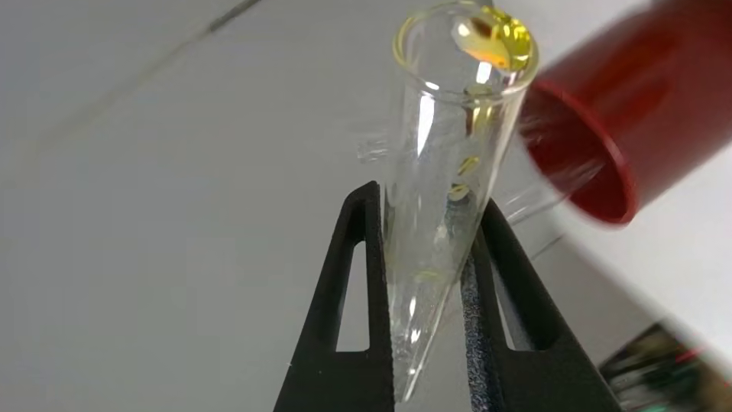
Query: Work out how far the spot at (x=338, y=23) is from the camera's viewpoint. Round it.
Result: The spot at (x=338, y=23) is at a depth of 14 in.
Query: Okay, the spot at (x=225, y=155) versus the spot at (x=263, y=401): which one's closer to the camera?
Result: Between the spot at (x=225, y=155) and the spot at (x=263, y=401), the one closer to the camera is the spot at (x=225, y=155).
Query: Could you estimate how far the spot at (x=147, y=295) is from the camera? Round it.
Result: The spot at (x=147, y=295) sits 17 in from the camera.
